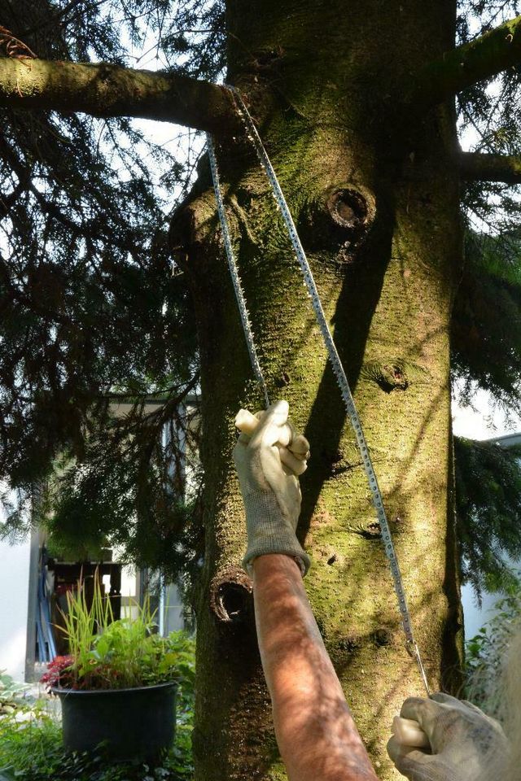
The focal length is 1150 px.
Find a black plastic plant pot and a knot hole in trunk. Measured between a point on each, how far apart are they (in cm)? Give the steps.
Black plastic plant pot: at (120, 720), depth: about 356.8 cm
Knot hole in trunk: at (231, 595), depth: about 192.1 cm
Offset in the image plane: about 78.1 cm
Depth offset = 356.8 - 192.1 = 164.7 cm
Straight-line distance = sqrt(offset in the image plane^2 + depth offset^2) = sqrt(78.1^2 + 164.7^2) = 182.3 cm
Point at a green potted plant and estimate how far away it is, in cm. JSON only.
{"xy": [116, 680], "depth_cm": 363.0}
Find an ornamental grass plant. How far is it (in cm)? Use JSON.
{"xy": [115, 647], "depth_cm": 376.7}
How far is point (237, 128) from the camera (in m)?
2.135
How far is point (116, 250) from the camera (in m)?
2.906
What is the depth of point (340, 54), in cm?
216.3
